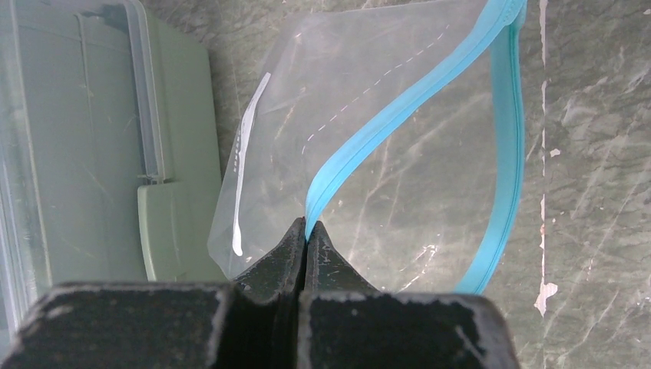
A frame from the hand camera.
<question>how far is it the surface at (95, 25) to the surface at (246, 174)</question>
<answer>They're about 0.196 m apart.</answer>
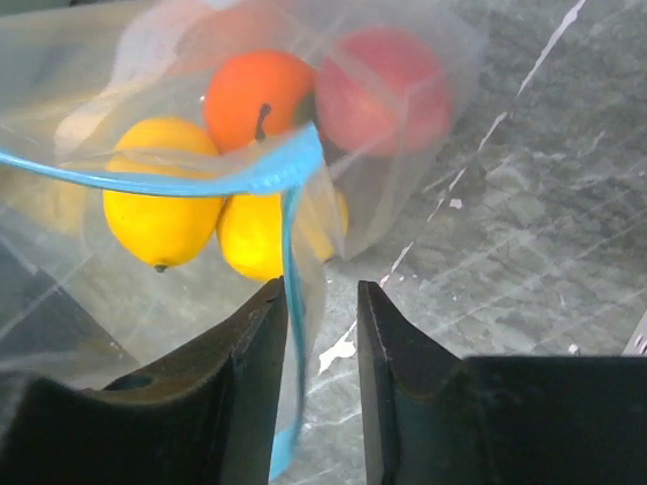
<question>how far is it the surface at (645, 190) to the surface at (509, 141)</question>
<answer>They're about 0.080 m apart.</answer>
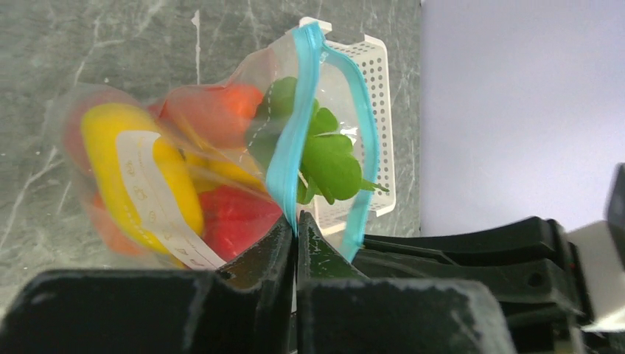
<question>how far is it the surface at (483, 91) to the surface at (119, 119)</question>
<answer>They're about 0.791 m apart.</answer>
